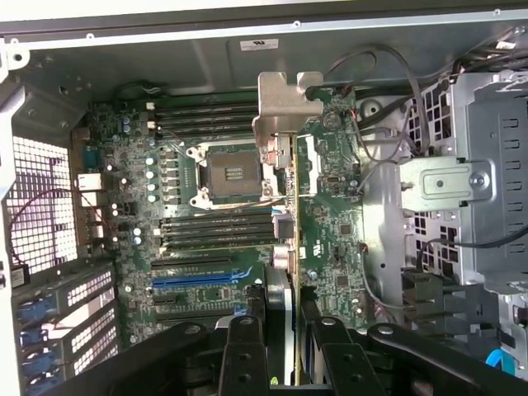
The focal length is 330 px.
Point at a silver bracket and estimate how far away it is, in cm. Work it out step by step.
Pixel: (437, 183)
Edges: (402, 186), (491, 180)
Size in pixels = √((491 − 402)² + (186 − 180)²) = 89 px
True size ≈ 8.3 cm
Distance = focal length × true size ÷ size in pixels = 330 × 8.3 ÷ 89 = 30.8 cm
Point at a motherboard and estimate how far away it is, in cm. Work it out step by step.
Pixel: (191, 202)
Edges: (88, 225), (361, 205)
Size in pixels = √((361 − 88)² + (225 − 205)²) = 274 px
True size ≈ 30.3 cm
Distance = focal length × true size ÷ size in pixels = 330 × 30.3 ÷ 274 = 36.5 cm
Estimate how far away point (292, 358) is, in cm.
13.1
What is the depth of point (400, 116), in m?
0.389
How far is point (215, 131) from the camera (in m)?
0.363
